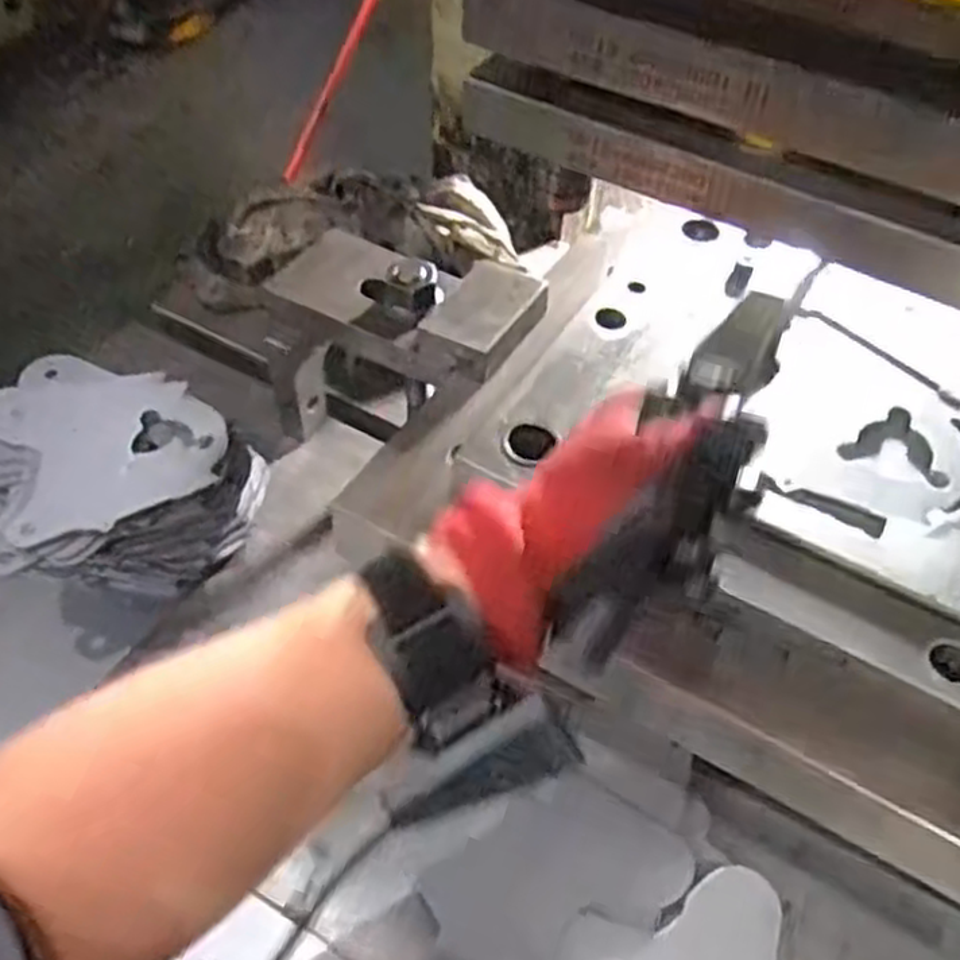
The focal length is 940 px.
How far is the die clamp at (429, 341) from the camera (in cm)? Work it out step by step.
Edges: (264, 284), (524, 338)
Physical span ≈ 17.9 cm
Span in pixels = sqrt((524 - 264)^2 + (338 - 284)^2) = 266 px
Depth = focal length * physical span / span in pixels = 940 * 17.9 / 266 = 63.3 cm
